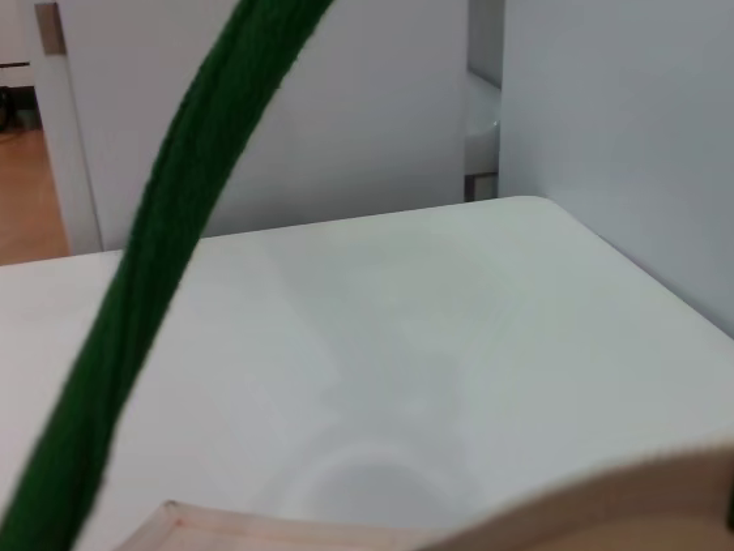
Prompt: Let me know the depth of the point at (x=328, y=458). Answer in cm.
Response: roughly 46.3 centimetres

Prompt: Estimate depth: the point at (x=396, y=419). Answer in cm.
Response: roughly 49.2 centimetres

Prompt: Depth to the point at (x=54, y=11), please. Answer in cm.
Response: roughly 65.7 centimetres

